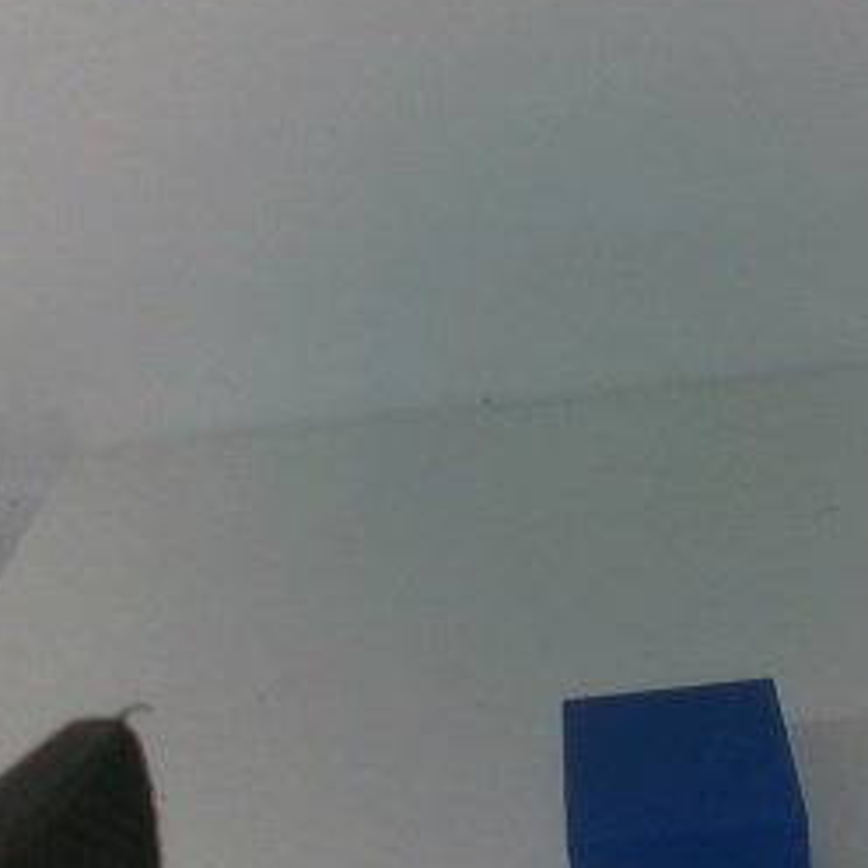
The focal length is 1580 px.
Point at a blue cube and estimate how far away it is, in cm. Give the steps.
Location: (684, 803)
Edges: (573, 862), (806, 838)
Apparent span = sqrt((806 - 573)**2 + (862 - 838)**2) = 234 px
Physical span ~ 4.7 cm
Depth = focal length * physical span / apparent span = 1580 * 4.7 / 234 = 31.7 cm
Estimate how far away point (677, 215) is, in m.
0.621
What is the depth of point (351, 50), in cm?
58.9
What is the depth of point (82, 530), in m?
0.593
